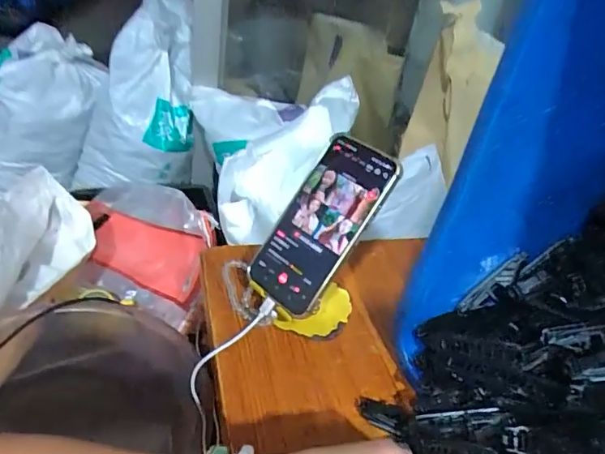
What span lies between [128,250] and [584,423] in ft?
2.688

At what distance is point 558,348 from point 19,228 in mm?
798

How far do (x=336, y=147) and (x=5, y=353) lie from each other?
55.1 centimetres

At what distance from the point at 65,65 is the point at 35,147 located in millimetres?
228

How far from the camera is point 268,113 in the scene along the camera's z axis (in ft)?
3.725

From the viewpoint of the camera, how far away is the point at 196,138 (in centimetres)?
116.6

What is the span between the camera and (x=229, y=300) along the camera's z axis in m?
0.472

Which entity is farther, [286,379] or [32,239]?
[32,239]

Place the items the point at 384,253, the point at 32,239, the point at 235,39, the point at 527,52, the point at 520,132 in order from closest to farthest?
the point at 527,52, the point at 520,132, the point at 384,253, the point at 32,239, the point at 235,39

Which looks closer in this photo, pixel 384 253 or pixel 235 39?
pixel 384 253

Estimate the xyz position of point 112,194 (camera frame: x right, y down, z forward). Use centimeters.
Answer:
(-42.6, -7.4, 103.1)

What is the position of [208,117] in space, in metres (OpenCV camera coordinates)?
(-0.235, -0.271, 1.144)

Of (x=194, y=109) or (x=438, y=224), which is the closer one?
(x=438, y=224)

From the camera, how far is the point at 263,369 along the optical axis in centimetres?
41.3

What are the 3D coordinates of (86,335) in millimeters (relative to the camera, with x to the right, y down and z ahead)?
(-314, 157, 669)

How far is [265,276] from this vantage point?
44.4cm

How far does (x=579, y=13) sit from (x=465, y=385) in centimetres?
27.9

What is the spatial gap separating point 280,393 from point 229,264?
0.162 m

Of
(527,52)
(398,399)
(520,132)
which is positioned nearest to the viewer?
(527,52)

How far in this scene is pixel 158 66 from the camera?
1094mm

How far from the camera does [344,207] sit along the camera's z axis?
0.426m

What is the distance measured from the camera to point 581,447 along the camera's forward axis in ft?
1.086

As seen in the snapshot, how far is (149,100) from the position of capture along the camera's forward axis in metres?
1.119
